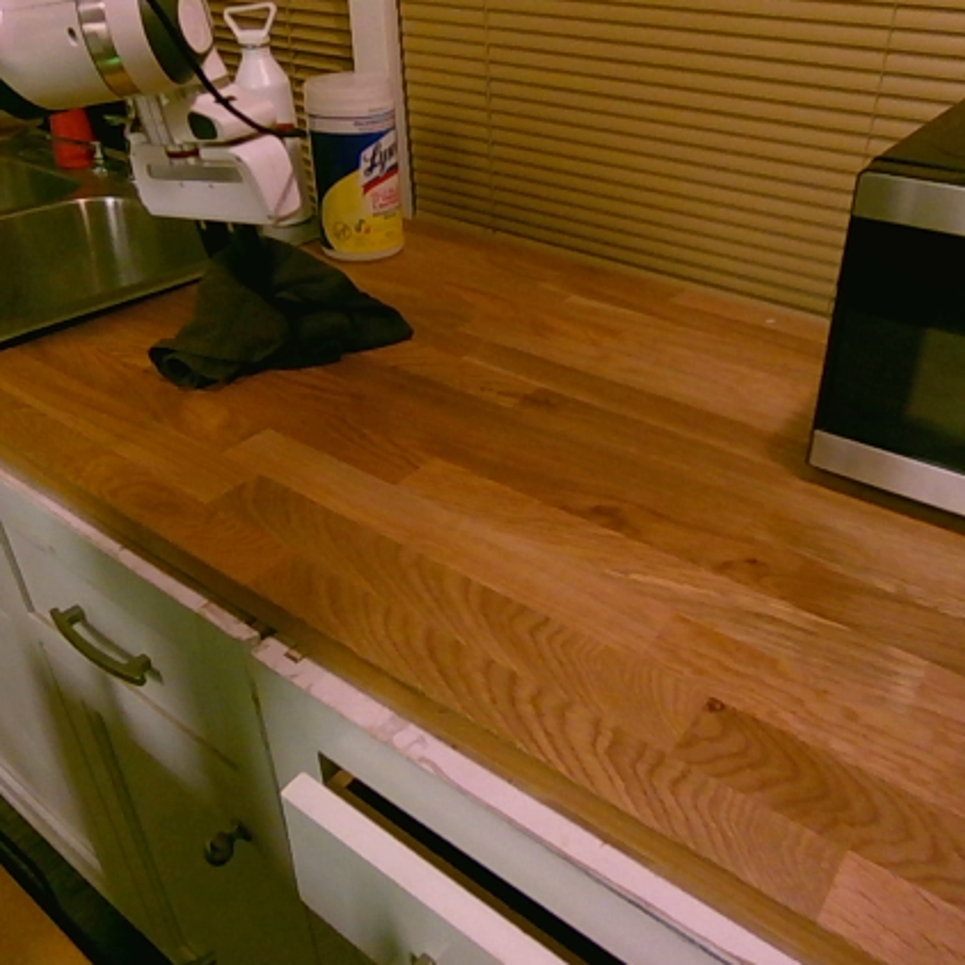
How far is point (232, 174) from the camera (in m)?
0.816
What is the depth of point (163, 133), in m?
0.800
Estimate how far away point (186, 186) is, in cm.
85.9
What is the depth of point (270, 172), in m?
0.799
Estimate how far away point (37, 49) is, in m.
0.674
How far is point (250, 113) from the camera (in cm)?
78.8
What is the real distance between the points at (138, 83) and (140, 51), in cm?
2.9
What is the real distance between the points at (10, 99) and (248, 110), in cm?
18.2
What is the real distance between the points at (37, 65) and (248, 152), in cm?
16.7
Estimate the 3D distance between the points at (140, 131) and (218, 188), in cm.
12.6
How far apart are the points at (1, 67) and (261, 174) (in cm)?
20.3
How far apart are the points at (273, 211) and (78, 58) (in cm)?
18.7
